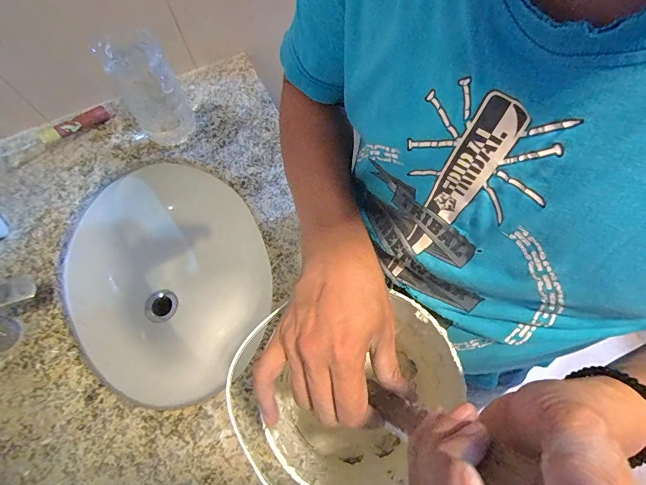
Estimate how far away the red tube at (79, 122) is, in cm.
64.4
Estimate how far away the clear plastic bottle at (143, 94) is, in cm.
59.5
